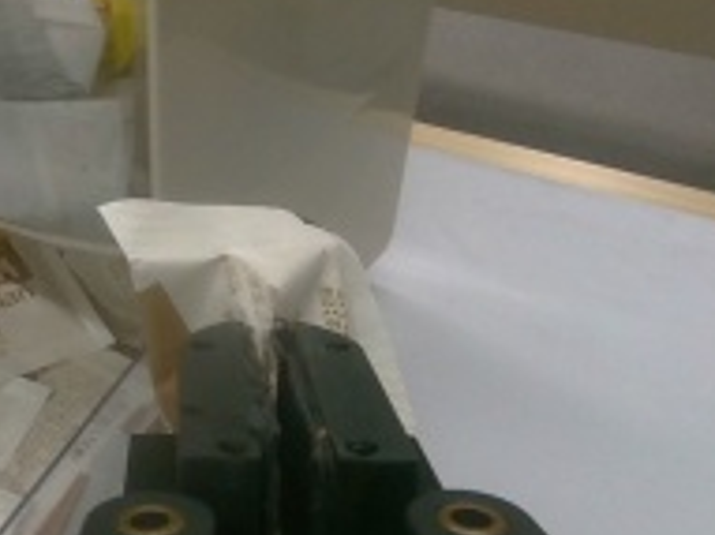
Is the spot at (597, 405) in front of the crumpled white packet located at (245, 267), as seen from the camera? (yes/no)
no
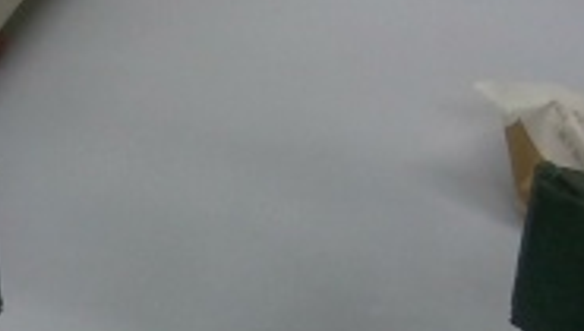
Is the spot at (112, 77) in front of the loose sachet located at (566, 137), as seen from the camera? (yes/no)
no
